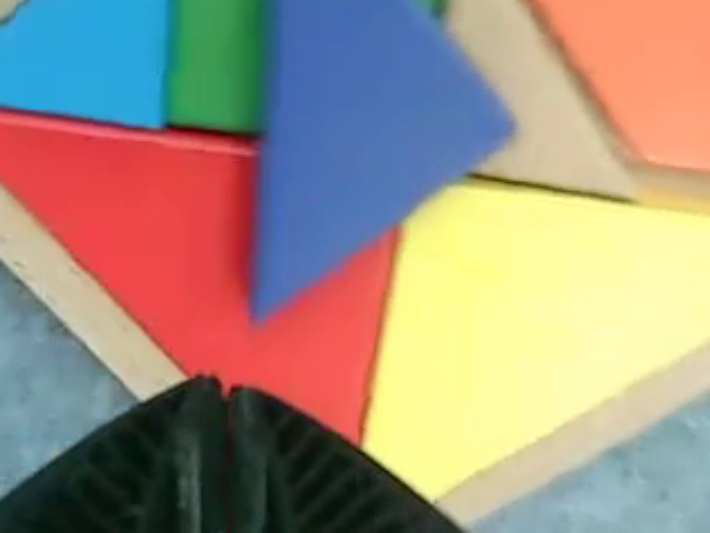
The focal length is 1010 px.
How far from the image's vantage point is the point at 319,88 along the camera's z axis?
13.4 cm

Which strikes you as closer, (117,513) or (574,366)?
(117,513)

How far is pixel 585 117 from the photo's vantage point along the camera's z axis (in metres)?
0.145

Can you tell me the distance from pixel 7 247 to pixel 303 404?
0.172 ft

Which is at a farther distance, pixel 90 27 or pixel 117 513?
pixel 90 27

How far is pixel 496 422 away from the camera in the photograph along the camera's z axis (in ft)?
0.543

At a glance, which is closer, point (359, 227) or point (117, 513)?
point (117, 513)

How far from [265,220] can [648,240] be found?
0.057 m

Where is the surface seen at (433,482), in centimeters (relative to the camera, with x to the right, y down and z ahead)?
(1.3, 3.6, 17.0)

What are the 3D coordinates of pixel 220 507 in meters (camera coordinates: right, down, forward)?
(-0.015, 0.028, 0.117)

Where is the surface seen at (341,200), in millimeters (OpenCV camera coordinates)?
(-2, -9, 142)

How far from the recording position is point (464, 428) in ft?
0.543

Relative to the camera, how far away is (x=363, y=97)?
135 millimetres

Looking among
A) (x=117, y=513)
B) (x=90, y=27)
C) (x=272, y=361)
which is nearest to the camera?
(x=117, y=513)

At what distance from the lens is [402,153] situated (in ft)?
0.456

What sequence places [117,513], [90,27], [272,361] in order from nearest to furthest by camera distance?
[117,513]
[90,27]
[272,361]

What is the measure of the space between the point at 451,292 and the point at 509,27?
40mm

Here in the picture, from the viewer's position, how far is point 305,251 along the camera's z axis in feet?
0.477

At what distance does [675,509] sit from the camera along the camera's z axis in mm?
188

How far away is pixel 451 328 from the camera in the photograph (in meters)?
0.157

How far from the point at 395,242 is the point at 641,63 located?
0.140ft

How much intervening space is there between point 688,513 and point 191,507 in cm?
11.0

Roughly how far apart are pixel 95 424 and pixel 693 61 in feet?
0.369
